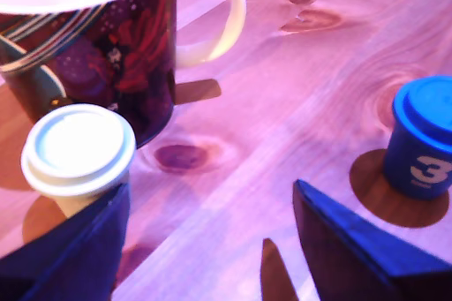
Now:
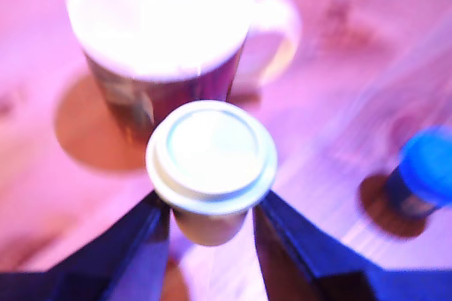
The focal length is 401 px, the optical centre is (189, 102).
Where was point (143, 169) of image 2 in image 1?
hidden
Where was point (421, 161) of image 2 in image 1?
[416, 107]
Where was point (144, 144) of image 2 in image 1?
hidden
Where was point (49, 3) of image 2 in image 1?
out of view
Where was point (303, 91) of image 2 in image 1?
[269, 76]
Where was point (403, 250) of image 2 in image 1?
[423, 240]
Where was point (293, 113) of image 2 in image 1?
[259, 99]
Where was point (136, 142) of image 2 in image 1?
hidden
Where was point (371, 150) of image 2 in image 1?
[359, 128]
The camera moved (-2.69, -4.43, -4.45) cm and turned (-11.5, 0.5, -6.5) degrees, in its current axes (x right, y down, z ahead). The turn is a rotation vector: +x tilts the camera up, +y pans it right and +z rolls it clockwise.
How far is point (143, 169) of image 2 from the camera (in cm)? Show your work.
Same point in image 1: hidden, so can't triangulate
Depth ≈ 21.9 cm
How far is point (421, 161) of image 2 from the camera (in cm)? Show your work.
Same point in image 1: (416, 107)
Lens distortion: small
With the camera's turn undone = (416, 107) rotated by (11.5, -0.5, 6.5) degrees = (416, 52)
Disparity in y = 52 - 161 = -109 px
Pixels from centre = 52 - 102 = -50 px
Depth = (focal length * move down - pixels from centre * move ahead) / disparity = (401 * (-4.43) - (-50) * (-4.45)) / (-109) = (-1776.43 - 222.5) / (-109) = -1998.93 / (-109) = 18.3 cm
